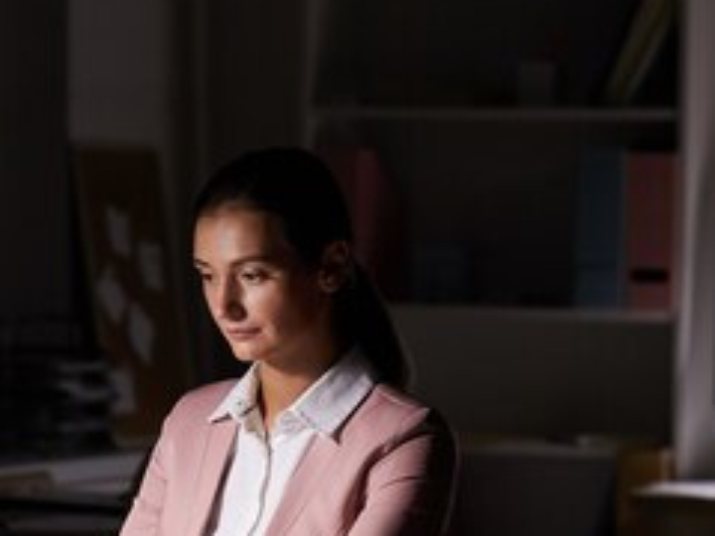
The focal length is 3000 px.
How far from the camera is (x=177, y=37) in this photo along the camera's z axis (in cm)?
711

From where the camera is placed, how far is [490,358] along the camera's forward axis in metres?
6.86

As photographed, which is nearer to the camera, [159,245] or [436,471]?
[436,471]

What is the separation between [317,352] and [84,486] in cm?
233

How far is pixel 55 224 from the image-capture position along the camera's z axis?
22.1 ft

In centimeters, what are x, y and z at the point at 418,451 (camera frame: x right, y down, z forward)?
(8, 23, 382)

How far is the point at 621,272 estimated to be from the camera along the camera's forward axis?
639 centimetres

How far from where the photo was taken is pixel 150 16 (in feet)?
23.0

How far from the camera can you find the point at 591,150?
6596mm

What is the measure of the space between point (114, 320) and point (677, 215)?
1266 mm

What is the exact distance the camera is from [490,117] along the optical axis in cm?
656

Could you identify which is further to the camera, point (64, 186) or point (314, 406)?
point (64, 186)

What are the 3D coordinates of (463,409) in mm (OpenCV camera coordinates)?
(242, 324, 6886)

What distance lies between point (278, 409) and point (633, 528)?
2362 millimetres

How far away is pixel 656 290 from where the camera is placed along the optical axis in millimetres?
6359

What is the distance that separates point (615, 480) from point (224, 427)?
93.4 inches

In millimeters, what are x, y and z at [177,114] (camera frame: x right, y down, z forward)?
(-428, -364, 7108)

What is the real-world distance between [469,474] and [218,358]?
82 centimetres

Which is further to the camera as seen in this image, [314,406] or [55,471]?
[55,471]

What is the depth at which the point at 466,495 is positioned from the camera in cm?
647

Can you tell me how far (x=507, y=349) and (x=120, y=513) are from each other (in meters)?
1.74
